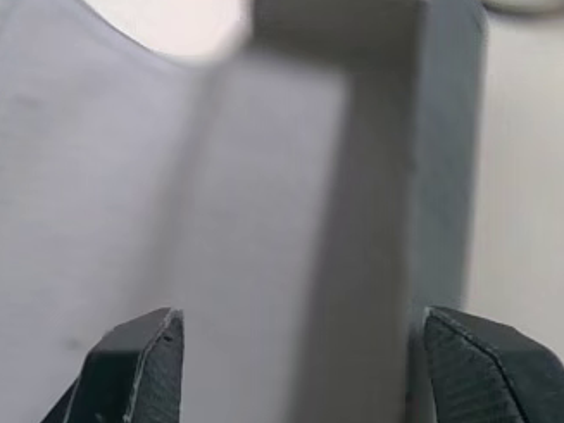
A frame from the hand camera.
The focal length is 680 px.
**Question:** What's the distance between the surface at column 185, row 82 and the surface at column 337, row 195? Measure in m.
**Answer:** 0.057 m

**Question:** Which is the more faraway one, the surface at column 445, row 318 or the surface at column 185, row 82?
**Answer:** The surface at column 185, row 82

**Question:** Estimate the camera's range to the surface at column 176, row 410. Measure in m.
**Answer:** 0.111 m

